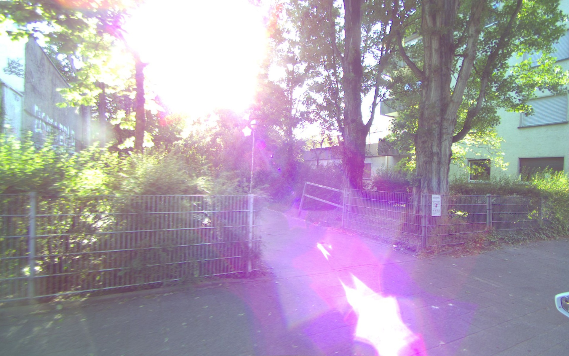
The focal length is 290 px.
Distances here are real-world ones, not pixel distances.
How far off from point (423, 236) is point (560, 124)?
38.3 feet

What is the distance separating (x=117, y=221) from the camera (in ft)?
12.0

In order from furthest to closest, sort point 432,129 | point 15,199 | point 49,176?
1. point 432,129
2. point 49,176
3. point 15,199

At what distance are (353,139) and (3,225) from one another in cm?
946

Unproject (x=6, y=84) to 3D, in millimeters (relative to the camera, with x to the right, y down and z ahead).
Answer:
(-13110, -4289, 13682)

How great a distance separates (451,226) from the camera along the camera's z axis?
6.77 m

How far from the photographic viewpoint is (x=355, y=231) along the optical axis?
296 inches

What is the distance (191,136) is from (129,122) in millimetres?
21689

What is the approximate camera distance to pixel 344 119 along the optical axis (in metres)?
10.7

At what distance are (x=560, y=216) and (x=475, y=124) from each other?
367 cm

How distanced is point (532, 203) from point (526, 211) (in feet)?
0.84

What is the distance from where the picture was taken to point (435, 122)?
7419mm

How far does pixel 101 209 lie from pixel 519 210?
991 cm

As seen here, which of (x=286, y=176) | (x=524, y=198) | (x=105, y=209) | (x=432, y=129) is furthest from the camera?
(x=286, y=176)

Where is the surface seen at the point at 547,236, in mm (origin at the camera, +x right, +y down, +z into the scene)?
(7063, 1463, 7895)

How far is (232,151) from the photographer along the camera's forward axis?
20.8 metres

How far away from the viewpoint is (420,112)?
7.71 m

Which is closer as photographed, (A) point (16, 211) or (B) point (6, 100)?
(A) point (16, 211)

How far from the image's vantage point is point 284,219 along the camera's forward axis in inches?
344

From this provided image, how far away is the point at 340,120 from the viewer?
11469mm

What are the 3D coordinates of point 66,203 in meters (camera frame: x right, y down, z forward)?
(-2.50, 0.25, 3.31)

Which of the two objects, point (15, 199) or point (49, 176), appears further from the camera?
point (49, 176)

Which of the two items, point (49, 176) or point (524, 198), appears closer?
point (49, 176)
